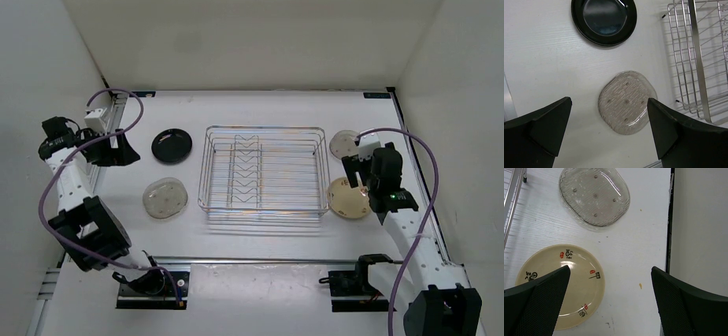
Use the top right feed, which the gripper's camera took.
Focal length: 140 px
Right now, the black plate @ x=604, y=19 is 237 mm from the gripper tips.
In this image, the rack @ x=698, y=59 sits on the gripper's right.
